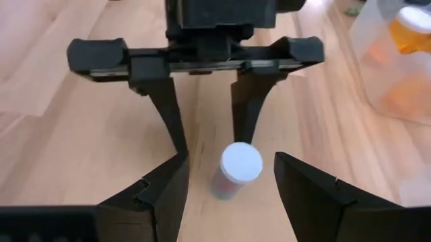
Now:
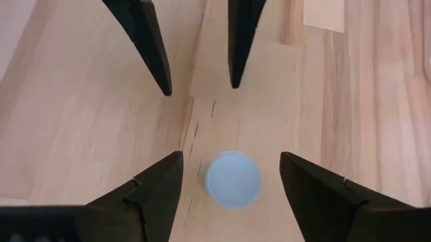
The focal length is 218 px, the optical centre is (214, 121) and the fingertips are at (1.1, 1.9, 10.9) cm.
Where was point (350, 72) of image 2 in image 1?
[315, 103]
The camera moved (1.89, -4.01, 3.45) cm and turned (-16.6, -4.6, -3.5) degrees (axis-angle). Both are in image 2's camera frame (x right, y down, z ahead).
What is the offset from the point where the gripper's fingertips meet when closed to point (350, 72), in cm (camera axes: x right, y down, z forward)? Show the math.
Match in image 1: (315, 103)
Lens distortion: small
Corrected for the turn = (315, 103) rotated by (16.6, 4.6, 3.5) degrees = (348, 41)
Shift in y = 41 - 72 = -31 px
Pixels from centre = 41 - 121 = -80 px
Depth = (focal length × move down - pixels from centre × move ahead) / shift = (218 × (-4.01) - (-80) × 3.45) / (-31) = (-874.18 - (-276)) / (-31) = -598.18 / (-31) = 19.3 cm
Right of the camera ≈ 12.2 cm
Down from the camera ≈ -4.4 cm
Offset = (right, down, depth) - fingertips = (12.2, -4.4, 19.3) - (1.1, 1.9, 10.9) = (11.1, -6.3, 8.4) cm
Between the fingers? no
